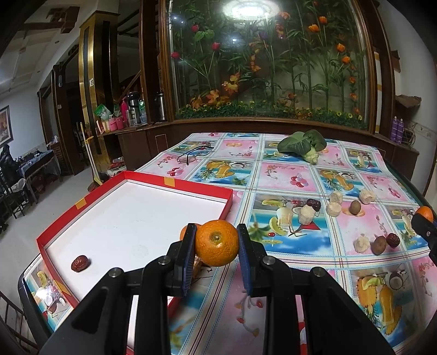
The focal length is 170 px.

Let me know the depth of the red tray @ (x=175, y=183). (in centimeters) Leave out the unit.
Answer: 30.5
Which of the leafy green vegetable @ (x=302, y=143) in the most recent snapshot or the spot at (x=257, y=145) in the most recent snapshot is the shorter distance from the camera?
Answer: leafy green vegetable @ (x=302, y=143) in the most recent snapshot
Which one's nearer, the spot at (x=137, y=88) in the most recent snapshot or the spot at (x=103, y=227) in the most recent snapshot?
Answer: spot at (x=103, y=227) in the most recent snapshot
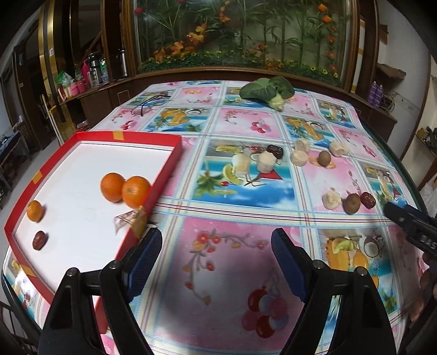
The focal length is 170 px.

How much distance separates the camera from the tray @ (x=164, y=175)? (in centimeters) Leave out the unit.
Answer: 19.1
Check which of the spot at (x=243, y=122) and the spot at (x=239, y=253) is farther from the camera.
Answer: spot at (x=243, y=122)
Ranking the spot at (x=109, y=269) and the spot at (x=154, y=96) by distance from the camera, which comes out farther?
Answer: spot at (x=154, y=96)
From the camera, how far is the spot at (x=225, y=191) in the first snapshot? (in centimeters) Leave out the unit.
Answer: 27.0
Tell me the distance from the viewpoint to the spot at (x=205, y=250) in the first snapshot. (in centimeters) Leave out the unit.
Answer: 9.8
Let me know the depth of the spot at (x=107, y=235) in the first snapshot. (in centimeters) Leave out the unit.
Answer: 20.9
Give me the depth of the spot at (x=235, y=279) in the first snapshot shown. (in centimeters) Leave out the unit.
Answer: 16.1
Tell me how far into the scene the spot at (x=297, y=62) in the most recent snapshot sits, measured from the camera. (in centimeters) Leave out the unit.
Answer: 93.3
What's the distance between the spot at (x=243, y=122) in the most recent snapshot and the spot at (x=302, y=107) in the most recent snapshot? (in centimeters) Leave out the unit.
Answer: 23.2
